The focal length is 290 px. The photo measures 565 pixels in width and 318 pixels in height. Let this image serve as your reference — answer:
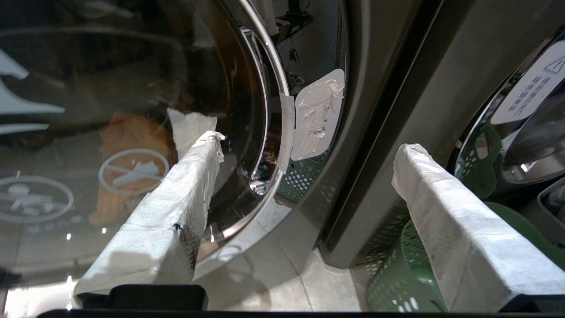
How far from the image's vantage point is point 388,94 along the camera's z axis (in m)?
0.319

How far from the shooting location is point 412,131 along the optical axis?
344mm

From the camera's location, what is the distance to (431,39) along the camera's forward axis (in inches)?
10.19

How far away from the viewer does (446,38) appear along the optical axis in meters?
0.253

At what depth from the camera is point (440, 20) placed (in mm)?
244
